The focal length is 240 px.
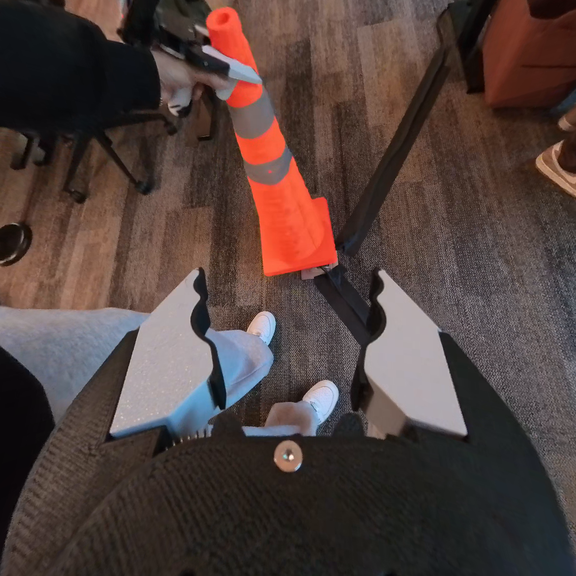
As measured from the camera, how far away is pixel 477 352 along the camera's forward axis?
2.712 ft

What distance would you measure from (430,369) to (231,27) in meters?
0.499

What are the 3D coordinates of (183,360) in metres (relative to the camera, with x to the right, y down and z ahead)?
(-0.032, 0.022, 0.075)

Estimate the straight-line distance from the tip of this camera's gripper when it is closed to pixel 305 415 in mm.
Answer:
710

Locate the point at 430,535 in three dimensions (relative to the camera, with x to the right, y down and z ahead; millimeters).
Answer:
(24, 41, 40)

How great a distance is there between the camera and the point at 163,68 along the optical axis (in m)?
0.353

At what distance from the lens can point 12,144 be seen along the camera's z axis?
154.3cm

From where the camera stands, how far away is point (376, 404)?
0.068m

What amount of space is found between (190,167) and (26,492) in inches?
57.35

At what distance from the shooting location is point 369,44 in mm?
1266

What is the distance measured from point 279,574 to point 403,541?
20 mm

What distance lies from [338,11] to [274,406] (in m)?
2.068

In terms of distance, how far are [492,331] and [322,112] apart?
3.986 feet

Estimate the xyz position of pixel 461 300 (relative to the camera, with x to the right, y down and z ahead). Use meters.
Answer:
(0.631, 0.044, 0.879)

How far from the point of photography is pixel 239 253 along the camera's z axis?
1.084 metres

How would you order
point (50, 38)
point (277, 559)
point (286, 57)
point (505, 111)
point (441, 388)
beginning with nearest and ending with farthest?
1. point (277, 559)
2. point (441, 388)
3. point (50, 38)
4. point (505, 111)
5. point (286, 57)

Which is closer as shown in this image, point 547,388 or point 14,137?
point 547,388

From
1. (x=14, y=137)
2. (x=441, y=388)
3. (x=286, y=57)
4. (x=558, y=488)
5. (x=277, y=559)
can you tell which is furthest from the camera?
(x=14, y=137)

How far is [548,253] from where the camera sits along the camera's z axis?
868 millimetres

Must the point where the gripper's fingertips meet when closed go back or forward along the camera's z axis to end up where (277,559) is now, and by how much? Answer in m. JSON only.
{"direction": "back", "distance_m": 0.115}

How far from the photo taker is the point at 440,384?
69 millimetres

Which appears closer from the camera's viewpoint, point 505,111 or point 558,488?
point 558,488

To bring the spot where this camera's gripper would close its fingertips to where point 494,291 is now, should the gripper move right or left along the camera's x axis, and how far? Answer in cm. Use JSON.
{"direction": "right", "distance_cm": 74.2}

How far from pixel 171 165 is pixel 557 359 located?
1.806 meters

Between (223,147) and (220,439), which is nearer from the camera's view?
(220,439)

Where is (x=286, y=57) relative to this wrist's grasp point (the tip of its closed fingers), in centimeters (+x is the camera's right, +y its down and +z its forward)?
(-0.6, -126.9, 119.3)

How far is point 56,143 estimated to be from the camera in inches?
58.02
